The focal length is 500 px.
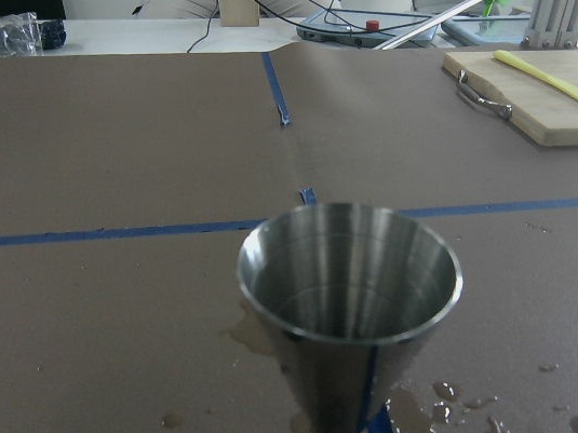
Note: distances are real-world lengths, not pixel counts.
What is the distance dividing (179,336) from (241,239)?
0.270 feet

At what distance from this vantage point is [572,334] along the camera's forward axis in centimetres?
24.5

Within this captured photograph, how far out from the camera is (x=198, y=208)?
34.0 cm

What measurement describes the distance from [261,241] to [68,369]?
0.16 m

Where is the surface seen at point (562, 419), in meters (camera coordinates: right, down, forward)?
(0.114, 0.085, 0.206)

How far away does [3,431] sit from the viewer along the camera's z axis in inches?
8.01

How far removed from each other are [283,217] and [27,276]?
0.22 meters

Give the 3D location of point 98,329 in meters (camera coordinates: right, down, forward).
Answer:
(-0.093, 0.055, 0.249)

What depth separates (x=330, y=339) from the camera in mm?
101

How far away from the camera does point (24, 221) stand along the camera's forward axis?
12.83 inches

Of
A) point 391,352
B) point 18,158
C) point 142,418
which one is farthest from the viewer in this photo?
point 18,158

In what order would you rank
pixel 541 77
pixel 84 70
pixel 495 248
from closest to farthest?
pixel 495 248, pixel 541 77, pixel 84 70

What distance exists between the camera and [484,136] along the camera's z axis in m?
0.44

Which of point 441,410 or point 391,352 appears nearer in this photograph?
point 391,352

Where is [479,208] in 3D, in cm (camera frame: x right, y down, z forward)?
(13.1, -0.5, 34.2)

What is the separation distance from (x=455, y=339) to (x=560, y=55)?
50.9cm

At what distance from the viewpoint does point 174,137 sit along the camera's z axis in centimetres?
43.3

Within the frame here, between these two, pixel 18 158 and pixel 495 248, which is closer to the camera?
pixel 495 248

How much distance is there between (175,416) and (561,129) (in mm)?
378

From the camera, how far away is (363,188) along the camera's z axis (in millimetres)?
363

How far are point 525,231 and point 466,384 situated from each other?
0.454 feet

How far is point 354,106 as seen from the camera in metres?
0.50

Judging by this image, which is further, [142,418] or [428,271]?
[142,418]
